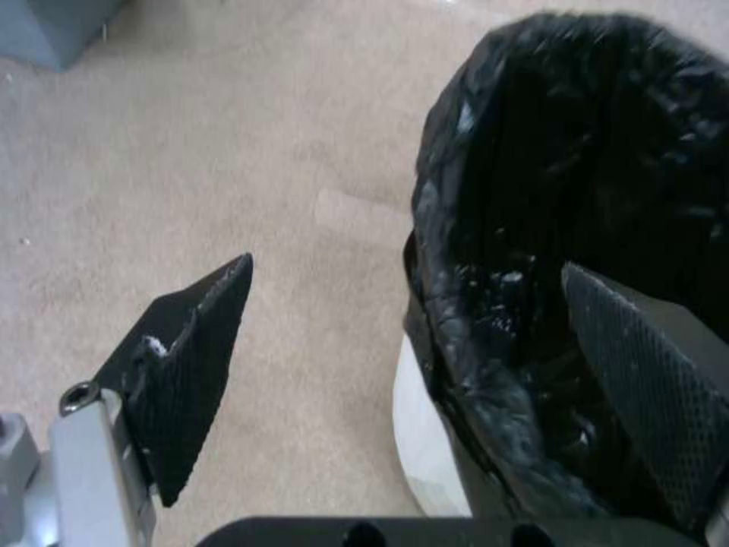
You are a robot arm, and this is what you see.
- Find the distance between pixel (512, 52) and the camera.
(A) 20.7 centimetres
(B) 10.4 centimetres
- A
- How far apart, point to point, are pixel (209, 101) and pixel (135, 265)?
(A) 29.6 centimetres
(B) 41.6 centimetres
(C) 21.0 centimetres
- C
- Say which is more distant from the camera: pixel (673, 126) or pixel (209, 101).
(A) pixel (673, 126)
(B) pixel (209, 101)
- B
